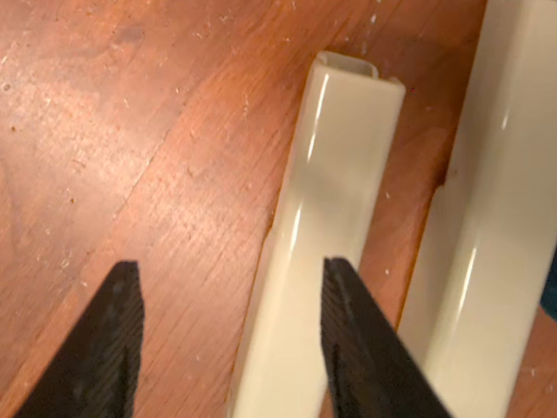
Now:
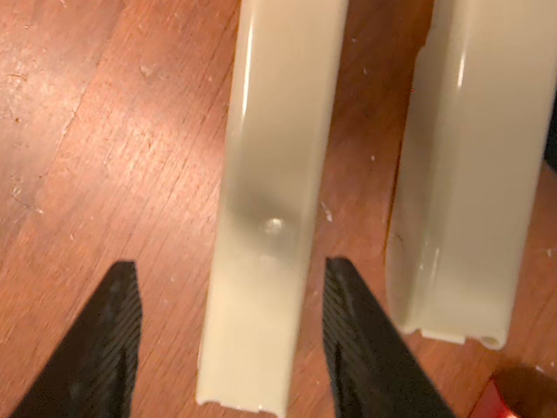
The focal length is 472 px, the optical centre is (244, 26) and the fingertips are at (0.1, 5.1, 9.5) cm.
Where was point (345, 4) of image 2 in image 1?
[386, 165]
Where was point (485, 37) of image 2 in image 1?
[500, 206]
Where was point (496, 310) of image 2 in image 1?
[492, 415]
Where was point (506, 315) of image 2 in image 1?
out of view
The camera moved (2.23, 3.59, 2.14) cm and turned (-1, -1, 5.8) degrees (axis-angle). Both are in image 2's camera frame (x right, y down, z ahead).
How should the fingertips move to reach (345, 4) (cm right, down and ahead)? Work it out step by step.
Match in image 1: (386, 165)
Lens distortion: small, but non-square pixels can throw off triangulation
Depth by eye ≈ 11.6 cm
Right of the camera = (x − centre x) × depth / focal length = (345 − 244) × 11.6 / 472 = 2.5 cm
Down from the camera = (y − centre y) × depth / focal length = (4 − 26) × 11.6 / 472 = -0.5 cm
From the fingertips = (right, down, depth) − fingertips = (2.5, -0.5, 11.6) − (0.1, 5.1, 9.5) = (2.4, -5.6, 2.1) cm
If I closed now, would that point be between the fingertips? no
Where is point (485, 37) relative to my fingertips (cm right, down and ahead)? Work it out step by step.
Match in image 1: (500, 206)
Lens distortion: small, but non-square pixels can throw off triangulation
Depth by eye ≈ 11.5 cm
Right of the camera = (x − centre x) × depth / focal length = (485 − 244) × 11.5 / 472 = 5.9 cm
Down from the camera = (y − centre y) × depth / focal length = (37 − 26) × 11.5 / 472 = 0.3 cm
From the fingertips = (right, down, depth) − fingertips = (5.9, 0.3, 11.5) − (0.1, 5.1, 9.5) = (5.8, -4.8, 2.0) cm
If I closed now, would that point be between the fingertips? no
